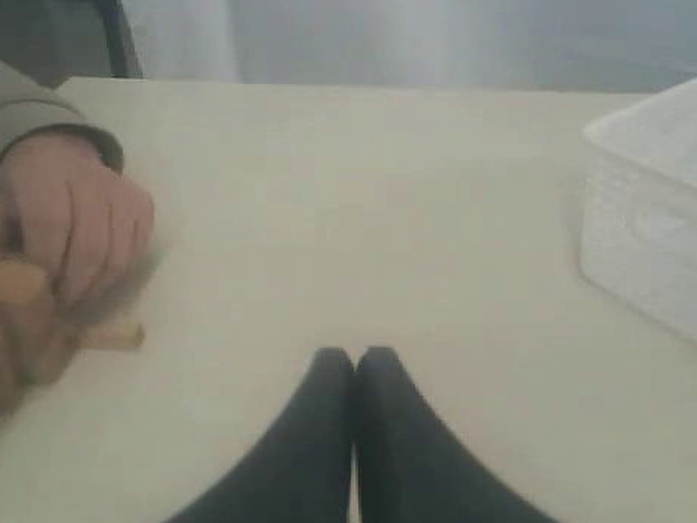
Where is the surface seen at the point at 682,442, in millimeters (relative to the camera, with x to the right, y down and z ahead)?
(147, 79, 330)

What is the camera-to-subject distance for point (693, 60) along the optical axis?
86.9cm

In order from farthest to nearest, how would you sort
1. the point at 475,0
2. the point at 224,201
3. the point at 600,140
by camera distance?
the point at 475,0 → the point at 224,201 → the point at 600,140

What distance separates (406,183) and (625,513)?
279 millimetres

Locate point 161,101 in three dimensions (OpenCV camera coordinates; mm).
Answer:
(-166, -143, 652)

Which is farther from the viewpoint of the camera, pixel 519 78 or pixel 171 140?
pixel 519 78

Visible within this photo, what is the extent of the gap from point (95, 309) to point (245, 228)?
0.11 meters

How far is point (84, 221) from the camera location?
395mm

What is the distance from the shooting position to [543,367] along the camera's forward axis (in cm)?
37.0

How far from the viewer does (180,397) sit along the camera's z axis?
36.5cm

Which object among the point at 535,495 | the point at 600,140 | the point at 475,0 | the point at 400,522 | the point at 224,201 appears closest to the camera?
the point at 400,522

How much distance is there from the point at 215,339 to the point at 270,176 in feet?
0.59

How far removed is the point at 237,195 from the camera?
521 mm

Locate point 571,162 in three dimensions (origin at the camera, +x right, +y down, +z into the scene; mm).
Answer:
(166, -73, 543)

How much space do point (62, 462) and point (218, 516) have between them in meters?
0.30

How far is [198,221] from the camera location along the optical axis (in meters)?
0.50

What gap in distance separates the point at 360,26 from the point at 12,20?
2.67m

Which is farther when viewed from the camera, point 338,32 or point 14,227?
point 338,32

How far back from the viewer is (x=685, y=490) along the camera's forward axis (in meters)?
0.31

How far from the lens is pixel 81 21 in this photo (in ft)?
9.92

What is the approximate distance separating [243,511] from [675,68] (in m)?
0.94

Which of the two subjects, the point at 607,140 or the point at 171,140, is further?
the point at 171,140

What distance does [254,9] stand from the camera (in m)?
0.91
